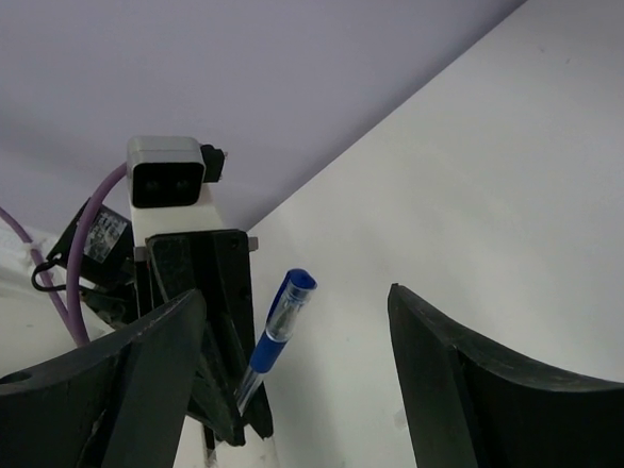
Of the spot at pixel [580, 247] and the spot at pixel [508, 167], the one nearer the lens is the spot at pixel [580, 247].
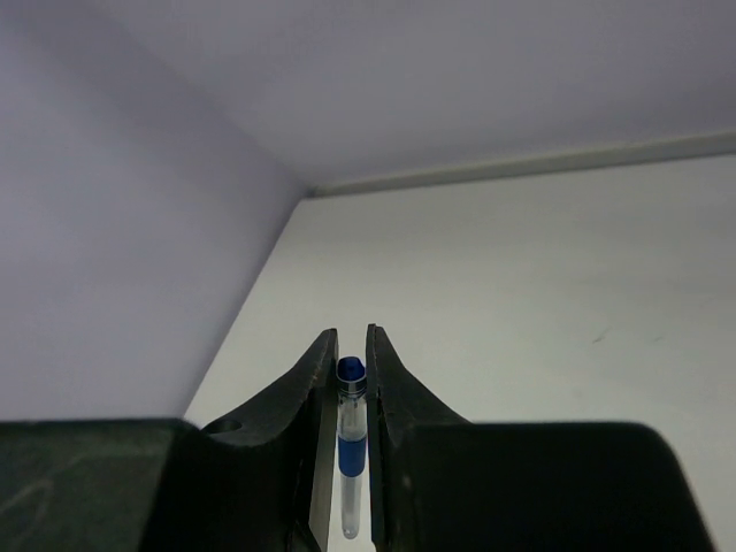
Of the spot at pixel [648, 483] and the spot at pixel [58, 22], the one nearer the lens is the spot at pixel [648, 483].
